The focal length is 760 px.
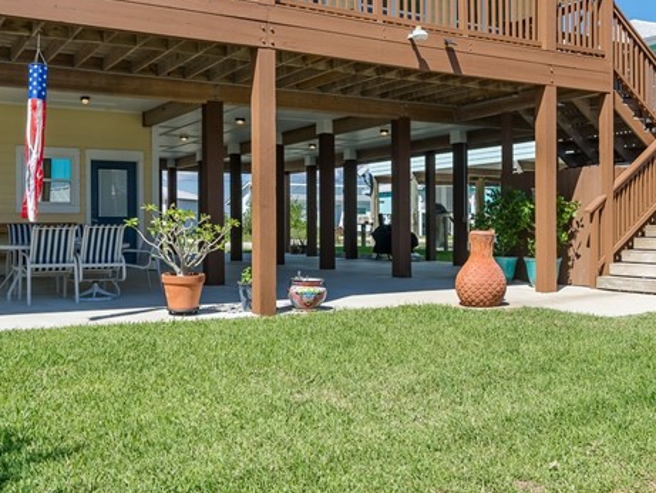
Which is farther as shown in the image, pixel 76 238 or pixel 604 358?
pixel 76 238

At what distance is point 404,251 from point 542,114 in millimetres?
4329

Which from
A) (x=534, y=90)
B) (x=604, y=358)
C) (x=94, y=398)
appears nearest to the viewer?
(x=94, y=398)

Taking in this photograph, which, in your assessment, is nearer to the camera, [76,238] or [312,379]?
[312,379]

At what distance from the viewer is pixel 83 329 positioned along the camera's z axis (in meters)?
6.51

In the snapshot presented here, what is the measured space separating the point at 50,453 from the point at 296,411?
140cm

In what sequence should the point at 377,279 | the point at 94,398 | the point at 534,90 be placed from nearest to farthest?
the point at 94,398 < the point at 534,90 < the point at 377,279

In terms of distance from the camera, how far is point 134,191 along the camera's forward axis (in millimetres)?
13598

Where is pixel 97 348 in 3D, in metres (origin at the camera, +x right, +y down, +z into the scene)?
(-1.74, 0.77, 5.76)

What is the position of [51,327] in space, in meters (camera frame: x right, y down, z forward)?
(-2.42, 0.70, 6.66)

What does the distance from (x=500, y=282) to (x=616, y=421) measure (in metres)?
4.20

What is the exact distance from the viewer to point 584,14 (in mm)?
10255

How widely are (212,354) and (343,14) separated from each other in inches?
166

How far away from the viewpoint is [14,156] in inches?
494

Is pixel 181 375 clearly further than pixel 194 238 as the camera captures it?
No

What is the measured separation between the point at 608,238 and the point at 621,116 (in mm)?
1803

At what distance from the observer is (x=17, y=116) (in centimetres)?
1246

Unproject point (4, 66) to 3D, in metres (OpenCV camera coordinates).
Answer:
(-4.07, -2.28, 9.48)

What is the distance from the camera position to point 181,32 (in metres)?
7.18

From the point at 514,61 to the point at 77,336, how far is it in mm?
6143

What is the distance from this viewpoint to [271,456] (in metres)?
3.66

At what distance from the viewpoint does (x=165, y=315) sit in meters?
7.75

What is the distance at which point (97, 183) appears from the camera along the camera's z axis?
43.3 ft
